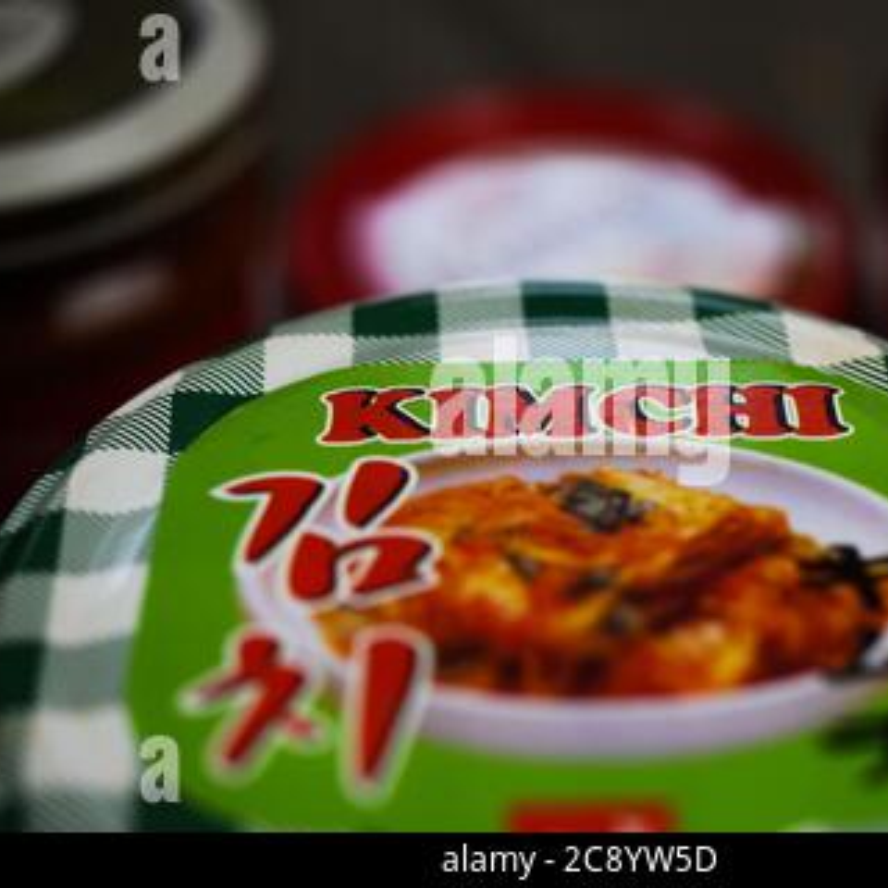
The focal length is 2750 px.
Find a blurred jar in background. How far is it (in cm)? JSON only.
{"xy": [570, 201], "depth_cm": 36.1}
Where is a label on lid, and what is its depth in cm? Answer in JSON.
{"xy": [578, 603], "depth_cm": 20.2}
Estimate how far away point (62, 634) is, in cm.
20.5
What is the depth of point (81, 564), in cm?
21.0
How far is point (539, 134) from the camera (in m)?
0.376
